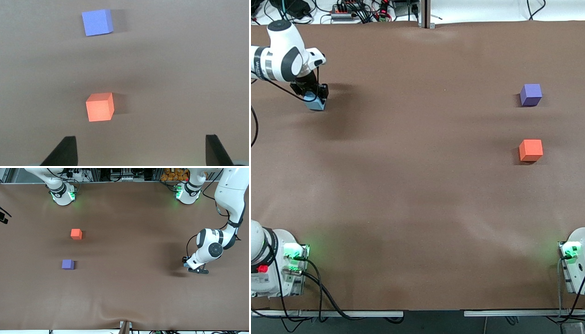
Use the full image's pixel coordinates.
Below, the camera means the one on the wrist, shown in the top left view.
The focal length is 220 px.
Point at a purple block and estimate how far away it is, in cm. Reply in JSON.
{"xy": [97, 22], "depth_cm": 55.5}
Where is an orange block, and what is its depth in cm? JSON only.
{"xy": [99, 106], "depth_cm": 61.0}
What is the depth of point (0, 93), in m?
0.671
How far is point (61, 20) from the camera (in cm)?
61.6
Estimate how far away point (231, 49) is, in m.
0.623
